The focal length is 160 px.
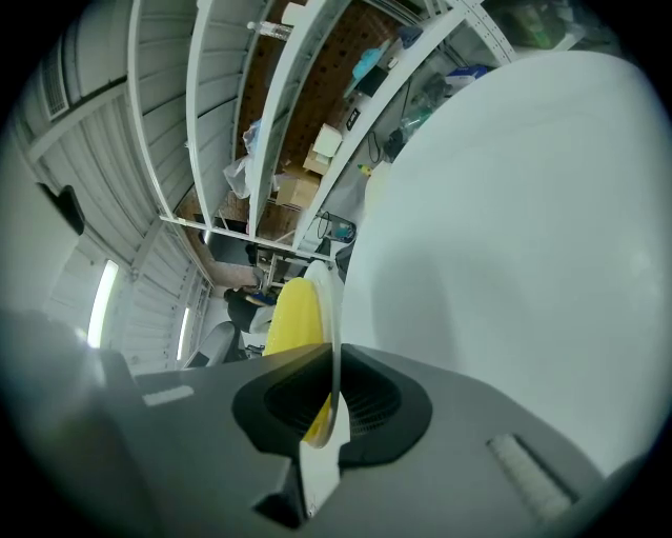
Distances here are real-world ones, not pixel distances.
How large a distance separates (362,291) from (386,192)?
14.9 cm

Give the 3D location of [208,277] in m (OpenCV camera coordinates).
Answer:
(-3.639, 0.248, 3.838)

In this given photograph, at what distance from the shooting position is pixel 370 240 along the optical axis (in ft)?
0.745

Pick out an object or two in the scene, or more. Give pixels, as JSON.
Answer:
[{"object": "plate", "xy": [331, 286]}]

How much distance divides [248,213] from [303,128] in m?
1.304

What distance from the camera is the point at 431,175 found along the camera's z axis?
0.145 meters

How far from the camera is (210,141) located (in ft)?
2.306

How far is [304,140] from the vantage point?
1.104 m

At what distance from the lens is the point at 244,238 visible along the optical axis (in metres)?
1.341

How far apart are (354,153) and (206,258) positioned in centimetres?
368.0

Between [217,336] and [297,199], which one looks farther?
[297,199]

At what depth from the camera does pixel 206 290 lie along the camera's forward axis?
415.8 cm

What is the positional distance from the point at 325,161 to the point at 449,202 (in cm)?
90.8

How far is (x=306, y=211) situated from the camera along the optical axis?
1.214 metres

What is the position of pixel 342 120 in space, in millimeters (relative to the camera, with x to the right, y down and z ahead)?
(43, -1065, 888)

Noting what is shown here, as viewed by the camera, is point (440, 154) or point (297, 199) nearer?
point (440, 154)

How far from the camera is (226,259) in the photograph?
2087 millimetres

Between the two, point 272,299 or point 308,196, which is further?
point 272,299
